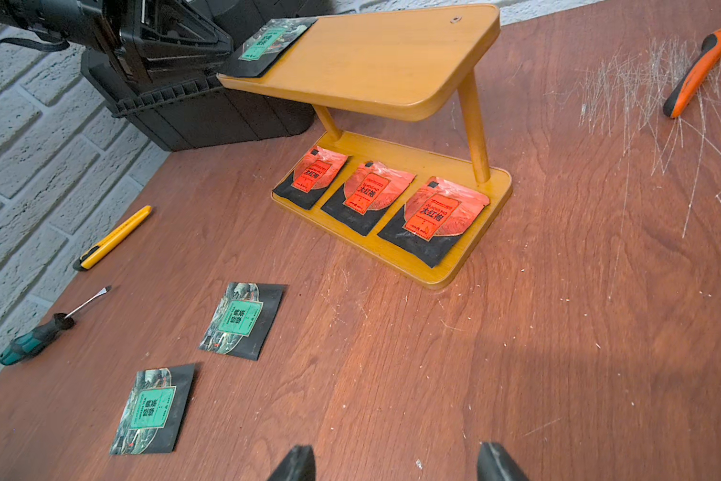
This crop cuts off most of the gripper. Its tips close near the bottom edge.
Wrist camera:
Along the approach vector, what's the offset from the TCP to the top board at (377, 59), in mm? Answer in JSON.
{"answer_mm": 209}
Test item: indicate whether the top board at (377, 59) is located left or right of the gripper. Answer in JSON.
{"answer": "left"}
